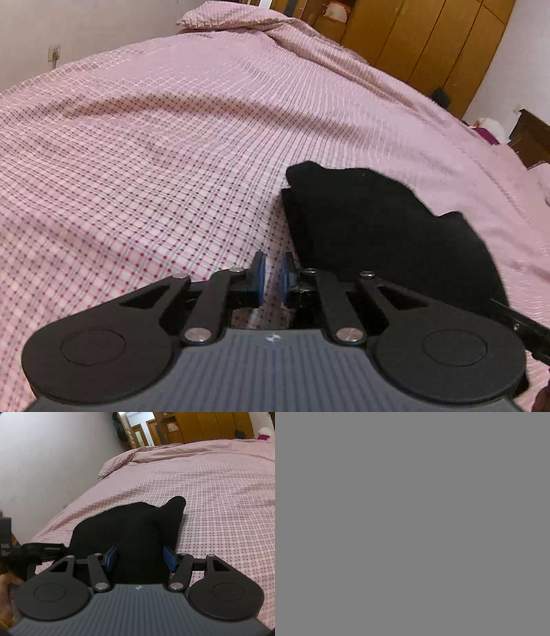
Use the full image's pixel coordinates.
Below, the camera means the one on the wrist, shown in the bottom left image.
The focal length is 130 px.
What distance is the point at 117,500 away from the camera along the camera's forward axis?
44.7cm

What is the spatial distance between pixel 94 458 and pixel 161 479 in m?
2.066

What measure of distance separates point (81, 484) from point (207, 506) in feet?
6.469

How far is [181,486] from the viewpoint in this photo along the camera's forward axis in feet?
1.201

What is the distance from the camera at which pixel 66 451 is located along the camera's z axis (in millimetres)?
1544

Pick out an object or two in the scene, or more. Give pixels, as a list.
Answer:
- garment (134,531)

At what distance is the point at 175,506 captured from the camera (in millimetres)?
213

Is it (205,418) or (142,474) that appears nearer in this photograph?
(142,474)

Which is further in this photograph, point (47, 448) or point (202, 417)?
point (202, 417)

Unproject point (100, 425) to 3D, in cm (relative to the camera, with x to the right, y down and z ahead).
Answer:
(-80.0, -197.4, 213.5)

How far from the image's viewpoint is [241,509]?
196 mm

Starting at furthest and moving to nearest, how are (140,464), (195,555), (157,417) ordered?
(157,417), (140,464), (195,555)

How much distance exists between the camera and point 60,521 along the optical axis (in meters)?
0.477

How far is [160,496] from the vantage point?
36.7 cm

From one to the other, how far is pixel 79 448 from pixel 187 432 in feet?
6.840

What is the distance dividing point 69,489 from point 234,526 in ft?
6.356

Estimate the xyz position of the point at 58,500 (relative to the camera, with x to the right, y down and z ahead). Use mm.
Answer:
(-1089, -249, 1501)

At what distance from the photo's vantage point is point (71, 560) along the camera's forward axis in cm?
7.9
